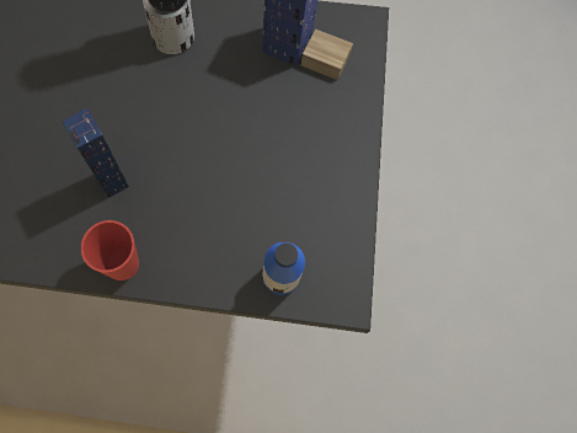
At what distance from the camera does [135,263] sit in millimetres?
874

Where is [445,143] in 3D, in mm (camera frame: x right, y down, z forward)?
(498, -234, 1993)

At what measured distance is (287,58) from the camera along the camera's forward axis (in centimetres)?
102.7

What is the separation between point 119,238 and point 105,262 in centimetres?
5.4

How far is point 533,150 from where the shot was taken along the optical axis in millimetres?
2004

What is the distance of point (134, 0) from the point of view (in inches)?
41.72

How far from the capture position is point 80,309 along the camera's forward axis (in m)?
1.752

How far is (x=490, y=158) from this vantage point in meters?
1.986

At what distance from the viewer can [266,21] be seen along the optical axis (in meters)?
0.956

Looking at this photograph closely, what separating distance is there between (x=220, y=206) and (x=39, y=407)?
42.24 inches

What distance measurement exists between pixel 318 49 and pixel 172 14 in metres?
0.246

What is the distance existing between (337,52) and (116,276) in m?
0.508

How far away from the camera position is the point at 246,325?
1.773 metres

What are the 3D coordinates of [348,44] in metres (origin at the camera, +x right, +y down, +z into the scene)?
(0.099, -0.284, 1.015)
